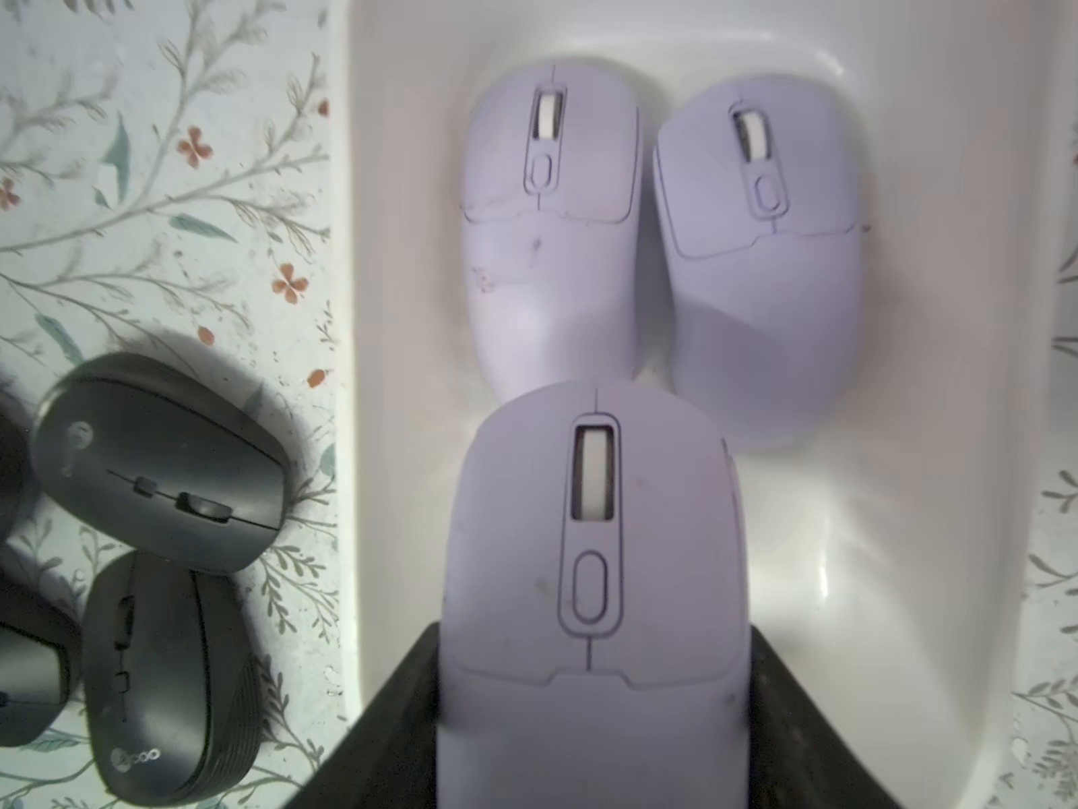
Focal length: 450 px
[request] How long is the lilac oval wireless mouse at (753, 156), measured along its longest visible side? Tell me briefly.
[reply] Roughly 112 mm at its longest.
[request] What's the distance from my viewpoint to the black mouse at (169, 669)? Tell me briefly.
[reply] It's 169 mm away.
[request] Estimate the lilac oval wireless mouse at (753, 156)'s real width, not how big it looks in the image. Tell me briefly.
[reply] I'd say 57 mm.
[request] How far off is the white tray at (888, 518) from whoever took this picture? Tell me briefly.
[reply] 168 mm from the camera.
